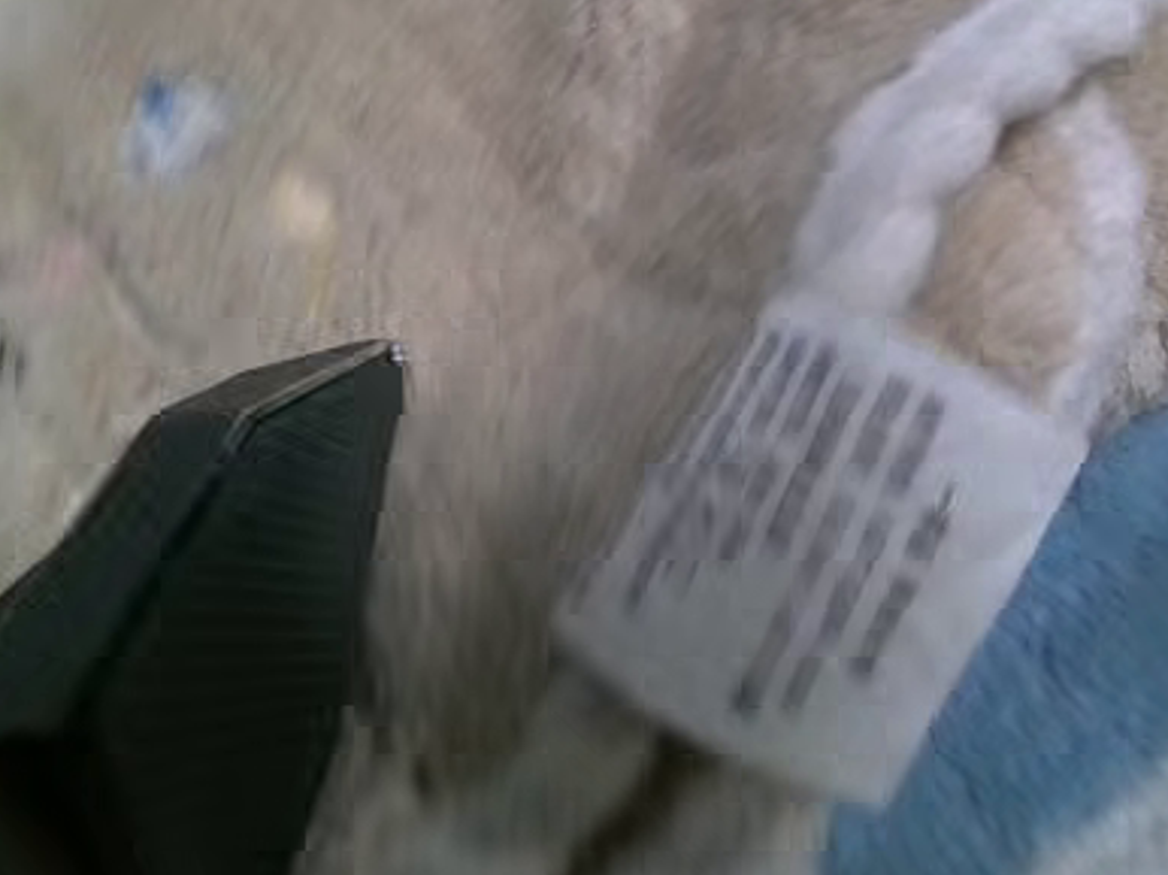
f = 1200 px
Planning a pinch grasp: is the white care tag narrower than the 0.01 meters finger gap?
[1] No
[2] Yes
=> 1
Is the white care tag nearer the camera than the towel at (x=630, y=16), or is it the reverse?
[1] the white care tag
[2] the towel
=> 1
